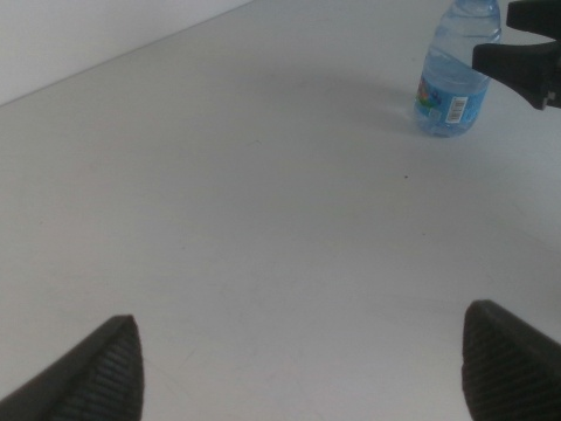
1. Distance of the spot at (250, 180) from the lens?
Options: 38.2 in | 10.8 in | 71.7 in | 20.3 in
20.3 in
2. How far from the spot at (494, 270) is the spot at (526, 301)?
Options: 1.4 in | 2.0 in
1.4 in
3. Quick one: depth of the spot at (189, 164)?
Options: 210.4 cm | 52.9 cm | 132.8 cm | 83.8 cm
52.9 cm
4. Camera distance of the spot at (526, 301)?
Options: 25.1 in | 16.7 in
16.7 in
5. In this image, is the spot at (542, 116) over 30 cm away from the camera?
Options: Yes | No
Yes
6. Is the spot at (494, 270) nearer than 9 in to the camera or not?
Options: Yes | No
No
